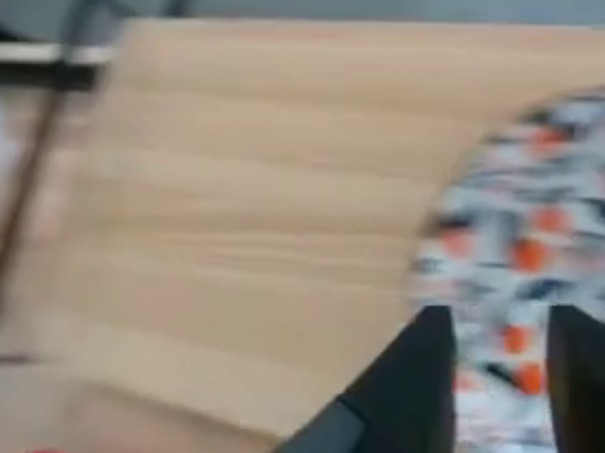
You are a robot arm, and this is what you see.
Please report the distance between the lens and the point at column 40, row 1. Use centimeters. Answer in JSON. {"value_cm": 221.5}
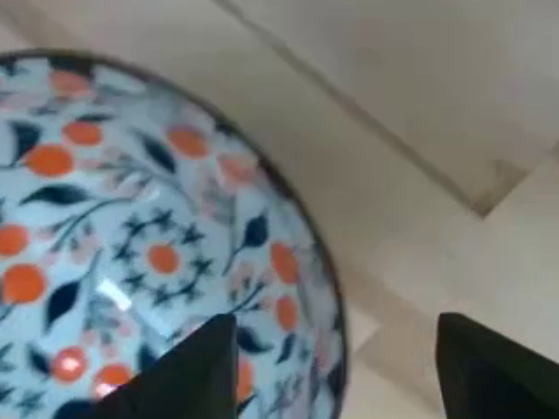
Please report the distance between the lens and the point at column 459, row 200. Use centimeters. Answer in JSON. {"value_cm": 15.8}
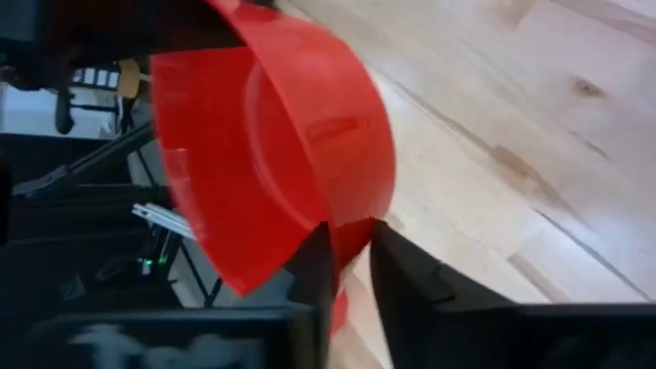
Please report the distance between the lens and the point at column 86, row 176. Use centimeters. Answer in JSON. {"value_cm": 45.9}
